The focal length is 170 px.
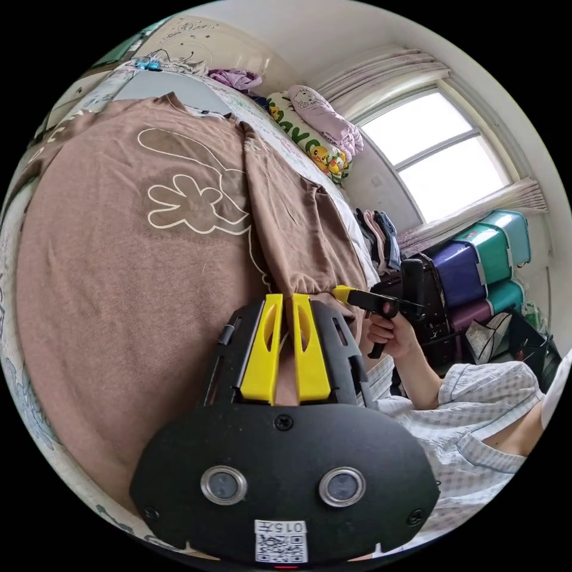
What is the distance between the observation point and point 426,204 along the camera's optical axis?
4.321 ft

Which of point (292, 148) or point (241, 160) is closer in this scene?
point (241, 160)

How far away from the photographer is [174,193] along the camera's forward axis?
0.152m

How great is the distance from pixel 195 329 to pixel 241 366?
0.080 metres

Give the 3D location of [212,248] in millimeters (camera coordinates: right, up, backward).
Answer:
(-83, 47, -170)

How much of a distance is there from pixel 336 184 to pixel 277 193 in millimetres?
1514

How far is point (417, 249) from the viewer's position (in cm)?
121.7

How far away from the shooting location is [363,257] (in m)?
0.601

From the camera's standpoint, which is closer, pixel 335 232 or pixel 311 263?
pixel 311 263

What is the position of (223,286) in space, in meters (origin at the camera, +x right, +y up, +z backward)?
(-0.066, 0.005, -0.163)

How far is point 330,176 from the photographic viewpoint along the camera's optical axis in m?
1.303

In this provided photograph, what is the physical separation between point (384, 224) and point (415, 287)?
0.947 metres

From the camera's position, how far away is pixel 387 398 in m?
0.384

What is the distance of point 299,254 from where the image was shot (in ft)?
0.970

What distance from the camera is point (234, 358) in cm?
7.4

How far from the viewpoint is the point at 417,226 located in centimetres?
129.5

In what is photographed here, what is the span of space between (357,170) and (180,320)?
2.069 meters

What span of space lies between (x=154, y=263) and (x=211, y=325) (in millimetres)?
76

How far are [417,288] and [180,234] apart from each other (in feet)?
1.178

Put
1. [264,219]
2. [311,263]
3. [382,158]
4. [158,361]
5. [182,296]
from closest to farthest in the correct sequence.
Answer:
[158,361]
[182,296]
[264,219]
[311,263]
[382,158]

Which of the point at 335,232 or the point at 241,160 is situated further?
the point at 335,232

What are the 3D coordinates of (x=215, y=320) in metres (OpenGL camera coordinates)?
(-0.066, -0.027, -0.143)

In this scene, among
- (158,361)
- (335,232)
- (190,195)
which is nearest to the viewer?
(158,361)
